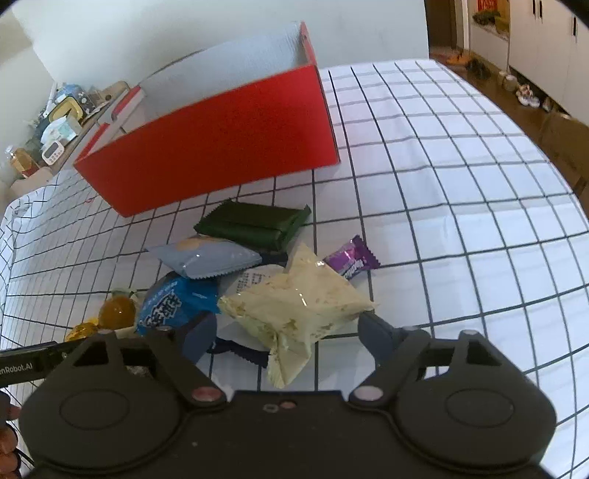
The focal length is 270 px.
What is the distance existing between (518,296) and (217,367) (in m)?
0.225

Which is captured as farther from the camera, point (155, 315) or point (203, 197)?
point (203, 197)

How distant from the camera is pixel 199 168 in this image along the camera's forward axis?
25.2 centimetres

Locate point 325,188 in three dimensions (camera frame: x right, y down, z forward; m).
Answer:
(0.033, -0.057, 0.244)

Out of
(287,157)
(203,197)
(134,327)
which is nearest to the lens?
(134,327)

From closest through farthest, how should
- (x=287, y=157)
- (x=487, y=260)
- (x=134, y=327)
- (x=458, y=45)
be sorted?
(x=487, y=260), (x=134, y=327), (x=287, y=157), (x=458, y=45)

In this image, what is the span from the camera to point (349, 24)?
765 millimetres

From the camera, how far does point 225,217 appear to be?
0.241 m

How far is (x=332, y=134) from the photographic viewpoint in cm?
22.5

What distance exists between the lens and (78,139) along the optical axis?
2.156ft

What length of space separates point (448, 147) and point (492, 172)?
0.053 metres

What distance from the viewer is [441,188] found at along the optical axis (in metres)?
0.209

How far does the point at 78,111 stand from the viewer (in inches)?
30.16

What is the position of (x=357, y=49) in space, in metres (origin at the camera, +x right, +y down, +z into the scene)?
(0.275, -0.808, 0.859)

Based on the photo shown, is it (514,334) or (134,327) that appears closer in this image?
(514,334)

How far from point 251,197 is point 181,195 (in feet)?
0.290

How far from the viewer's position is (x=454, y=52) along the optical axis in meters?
1.787

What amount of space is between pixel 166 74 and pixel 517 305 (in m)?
0.512

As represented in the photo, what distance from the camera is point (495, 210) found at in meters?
0.181

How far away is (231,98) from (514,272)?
0.824 ft

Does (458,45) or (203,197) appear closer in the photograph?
(203,197)

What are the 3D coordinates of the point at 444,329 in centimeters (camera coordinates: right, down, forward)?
(10.1, 5.1, 15.2)

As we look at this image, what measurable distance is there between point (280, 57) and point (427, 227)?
12.44 inches
